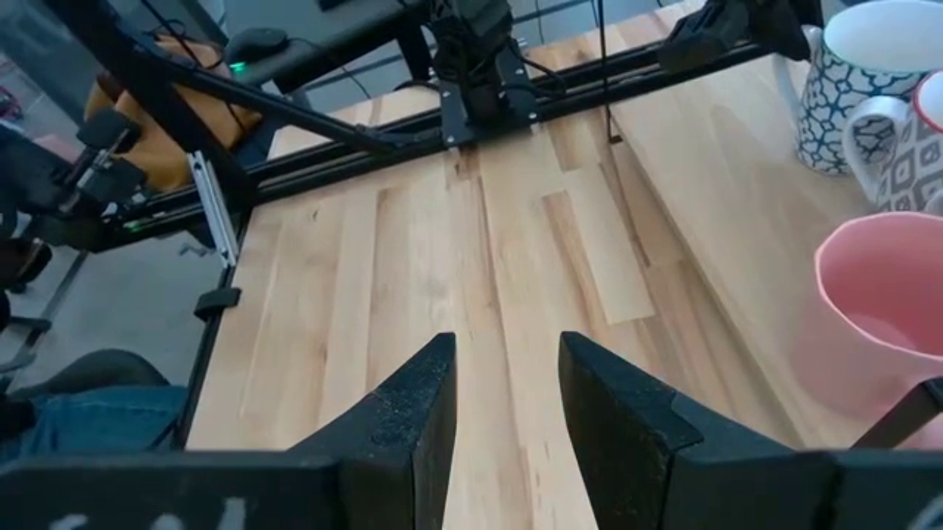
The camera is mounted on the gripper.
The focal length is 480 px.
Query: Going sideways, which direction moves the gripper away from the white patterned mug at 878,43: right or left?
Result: left
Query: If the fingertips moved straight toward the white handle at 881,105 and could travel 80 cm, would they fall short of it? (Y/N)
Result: N
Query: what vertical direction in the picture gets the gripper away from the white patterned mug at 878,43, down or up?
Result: down
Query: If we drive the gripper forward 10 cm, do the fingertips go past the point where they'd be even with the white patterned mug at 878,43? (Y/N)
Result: N
